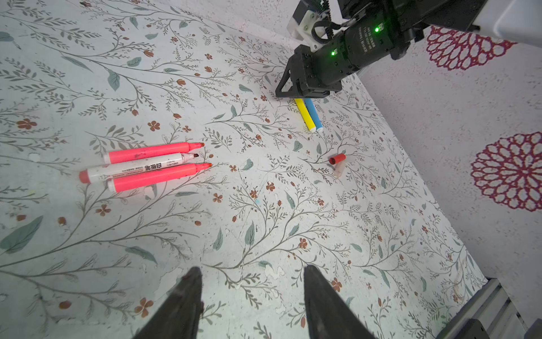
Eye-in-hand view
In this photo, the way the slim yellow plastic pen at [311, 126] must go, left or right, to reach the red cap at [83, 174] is left.
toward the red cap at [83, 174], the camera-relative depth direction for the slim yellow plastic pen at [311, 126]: closer
